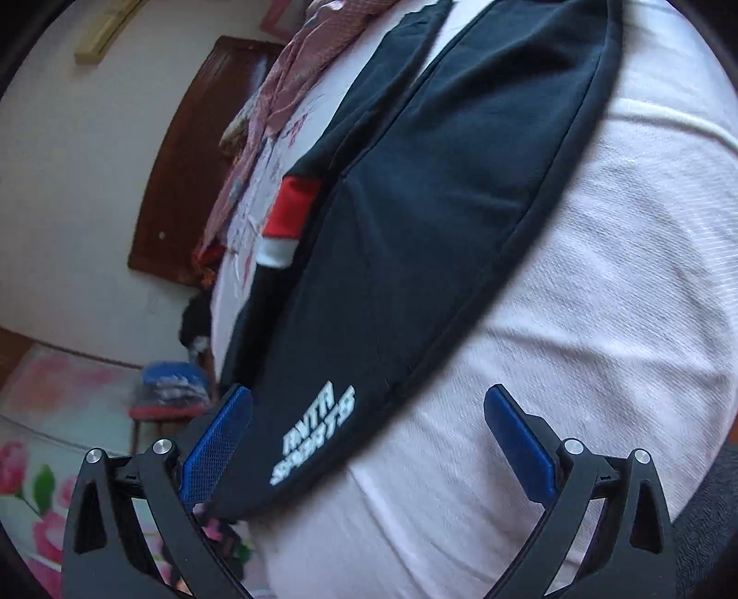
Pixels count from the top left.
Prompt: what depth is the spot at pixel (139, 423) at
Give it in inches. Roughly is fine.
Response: Depth: 40 in.

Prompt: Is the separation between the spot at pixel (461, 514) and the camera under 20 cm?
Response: yep

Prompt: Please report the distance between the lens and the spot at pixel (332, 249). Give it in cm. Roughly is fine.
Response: It's 25 cm away.

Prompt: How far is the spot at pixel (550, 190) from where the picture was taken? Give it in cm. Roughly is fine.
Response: Maybe 11 cm.

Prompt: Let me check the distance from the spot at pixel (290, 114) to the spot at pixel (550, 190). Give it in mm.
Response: Around 870 mm.

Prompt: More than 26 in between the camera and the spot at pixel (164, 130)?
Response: yep

